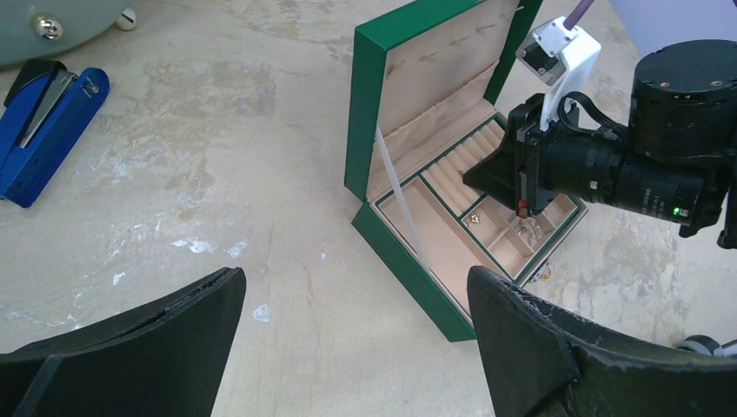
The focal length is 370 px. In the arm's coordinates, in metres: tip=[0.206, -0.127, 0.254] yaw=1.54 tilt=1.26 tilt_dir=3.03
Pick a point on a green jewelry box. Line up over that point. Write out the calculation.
Green jewelry box: pixel (434, 49)
Spot straight below the gripper: (300, 336)
Error right in the picture ~ 0.075 m
Error up in the picture ~ 0.212 m
Picture right, in the arm's axes = (cos(yaw), sin(yaw)) = (cos(1.54), sin(1.54)) = (0.031, 1.000)
Picture up, in the arm's axes = (-sin(yaw), cos(yaw)) = (-1.000, 0.031)
Move = error right * picture right + error up * picture up = 0.075 * (0.031, 1.000) + 0.212 * (-1.000, 0.031) = (-0.210, 0.082) m
Target = tip + move = (0.206, -0.127) + (-0.210, 0.082) = (-0.004, -0.045) m
Distance to move = sqrt((-0.210)**2 + 0.082**2) = 0.225 m
Lined up to begin with (within 0.02 m)? 0.225 >= 0.02, so no
